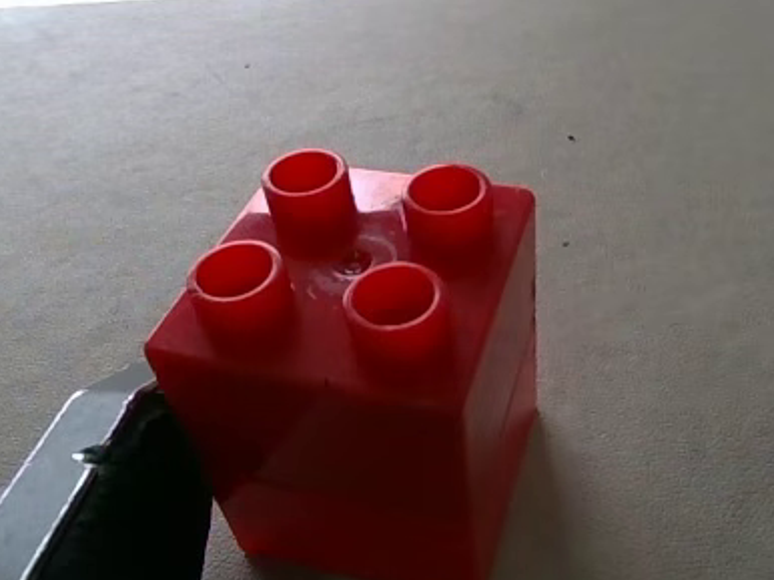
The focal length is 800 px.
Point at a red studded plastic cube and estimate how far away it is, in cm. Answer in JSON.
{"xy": [343, 362], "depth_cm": 7.1}
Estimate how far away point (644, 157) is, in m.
0.15
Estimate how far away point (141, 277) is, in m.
0.14
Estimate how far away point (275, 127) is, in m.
0.17
